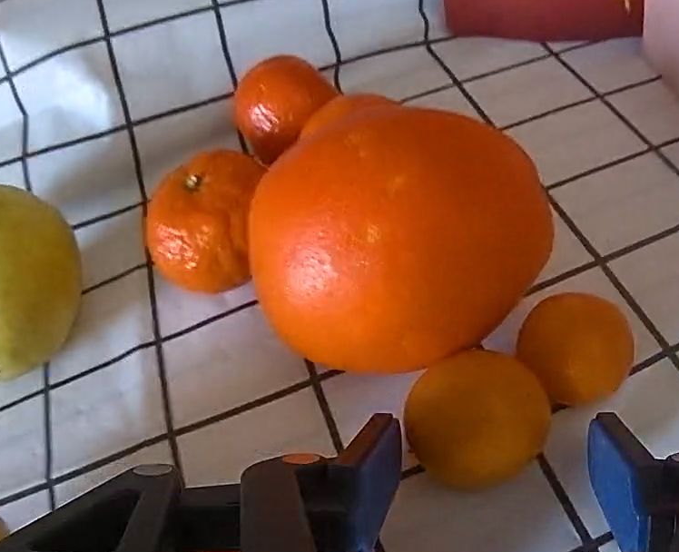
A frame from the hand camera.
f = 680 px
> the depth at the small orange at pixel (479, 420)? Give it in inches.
5.9 inches.
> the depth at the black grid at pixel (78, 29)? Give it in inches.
9.9 inches.
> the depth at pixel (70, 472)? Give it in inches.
7.8 inches.
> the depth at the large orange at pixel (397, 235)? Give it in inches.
5.8 inches.
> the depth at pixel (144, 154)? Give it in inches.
10.5 inches.
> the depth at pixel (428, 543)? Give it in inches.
6.2 inches.
